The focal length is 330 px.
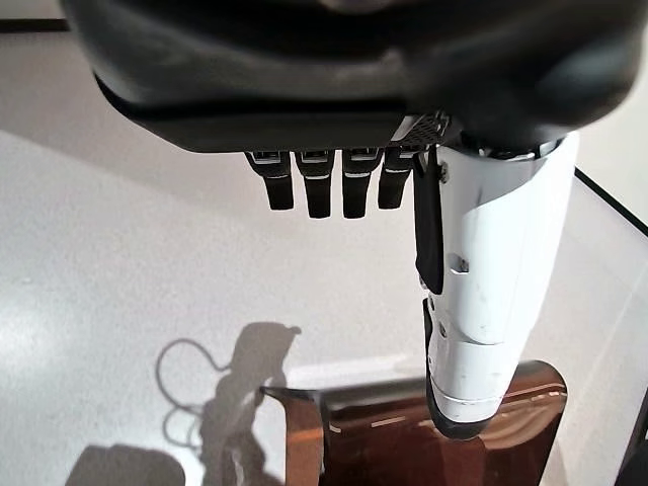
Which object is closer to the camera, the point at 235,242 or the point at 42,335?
the point at 42,335

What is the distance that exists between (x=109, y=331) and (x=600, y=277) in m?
1.304

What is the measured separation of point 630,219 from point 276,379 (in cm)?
150.4

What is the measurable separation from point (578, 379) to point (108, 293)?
40.91 inches

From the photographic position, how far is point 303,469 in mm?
514

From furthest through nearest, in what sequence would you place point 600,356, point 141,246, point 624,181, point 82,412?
point 624,181
point 600,356
point 141,246
point 82,412

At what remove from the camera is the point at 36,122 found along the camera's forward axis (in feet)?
2.231

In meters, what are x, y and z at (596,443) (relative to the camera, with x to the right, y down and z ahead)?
(0.579, 0.455, 0.716)

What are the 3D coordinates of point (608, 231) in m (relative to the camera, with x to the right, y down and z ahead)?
(0.990, -0.020, 1.183)

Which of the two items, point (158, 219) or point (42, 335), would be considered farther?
point (158, 219)

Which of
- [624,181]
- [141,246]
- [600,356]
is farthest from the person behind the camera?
[624,181]

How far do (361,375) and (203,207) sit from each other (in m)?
0.473

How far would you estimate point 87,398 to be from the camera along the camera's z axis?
47.7 centimetres

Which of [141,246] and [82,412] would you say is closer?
[82,412]

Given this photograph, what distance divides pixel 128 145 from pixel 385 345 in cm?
70.0

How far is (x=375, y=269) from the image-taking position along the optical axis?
75.9 cm

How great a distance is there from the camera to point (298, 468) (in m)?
0.513

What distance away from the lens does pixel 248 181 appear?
2.539 feet

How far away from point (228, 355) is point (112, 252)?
282mm

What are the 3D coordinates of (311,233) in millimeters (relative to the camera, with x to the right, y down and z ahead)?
(-51, -9, 758)

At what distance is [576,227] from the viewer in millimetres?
1134

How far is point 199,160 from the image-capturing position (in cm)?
76.0

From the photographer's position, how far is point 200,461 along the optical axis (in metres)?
0.479
